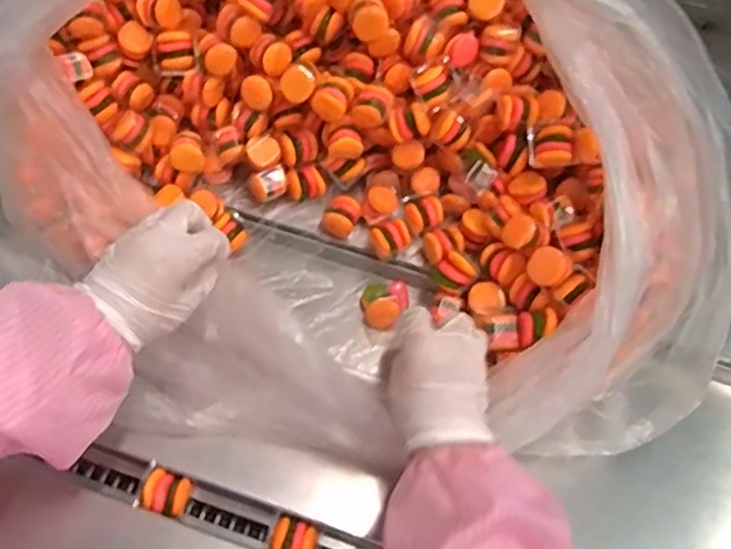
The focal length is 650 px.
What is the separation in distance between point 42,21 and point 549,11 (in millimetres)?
389

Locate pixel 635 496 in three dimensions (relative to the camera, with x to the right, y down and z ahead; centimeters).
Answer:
(46.4, 38.5, 117.6)

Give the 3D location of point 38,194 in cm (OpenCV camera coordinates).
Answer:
(-26.6, -6.5, 50.6)

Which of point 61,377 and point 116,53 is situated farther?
point 116,53

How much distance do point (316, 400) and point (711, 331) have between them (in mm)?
308

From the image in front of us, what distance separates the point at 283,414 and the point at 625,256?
273 millimetres

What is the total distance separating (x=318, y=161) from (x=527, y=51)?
0.20m

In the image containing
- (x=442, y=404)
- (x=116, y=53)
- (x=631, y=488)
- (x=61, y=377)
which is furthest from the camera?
(x=631, y=488)

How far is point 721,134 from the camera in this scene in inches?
20.74

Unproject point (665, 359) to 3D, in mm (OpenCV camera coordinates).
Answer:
(243, 70, 557)

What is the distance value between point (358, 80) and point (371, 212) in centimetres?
11.6

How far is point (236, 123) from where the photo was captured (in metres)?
0.58

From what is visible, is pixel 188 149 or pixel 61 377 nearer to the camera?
pixel 61 377

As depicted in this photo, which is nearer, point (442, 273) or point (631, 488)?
point (442, 273)

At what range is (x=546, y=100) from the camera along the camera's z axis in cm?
57.2

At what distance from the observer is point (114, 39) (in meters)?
0.55

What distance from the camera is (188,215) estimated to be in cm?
45.7

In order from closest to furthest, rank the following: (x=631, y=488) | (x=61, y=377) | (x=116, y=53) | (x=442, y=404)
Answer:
(x=61, y=377), (x=442, y=404), (x=116, y=53), (x=631, y=488)

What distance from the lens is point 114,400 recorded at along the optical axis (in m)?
0.42

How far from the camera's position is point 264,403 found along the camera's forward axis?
502 mm

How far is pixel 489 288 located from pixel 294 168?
0.20 meters

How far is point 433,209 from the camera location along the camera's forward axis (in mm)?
592

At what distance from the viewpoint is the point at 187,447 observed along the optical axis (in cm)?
50.5
